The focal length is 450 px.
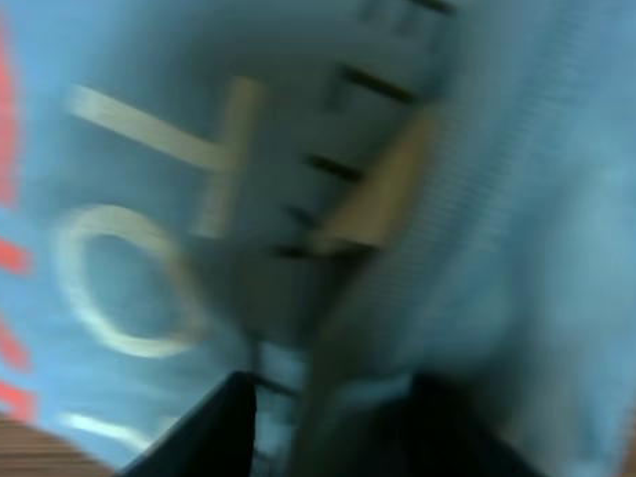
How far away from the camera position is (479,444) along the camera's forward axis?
6.2 centimetres

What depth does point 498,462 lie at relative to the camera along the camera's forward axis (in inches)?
2.27

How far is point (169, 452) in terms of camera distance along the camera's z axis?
2.43 inches

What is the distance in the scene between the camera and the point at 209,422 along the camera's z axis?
70mm

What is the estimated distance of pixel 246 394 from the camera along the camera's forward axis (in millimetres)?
87
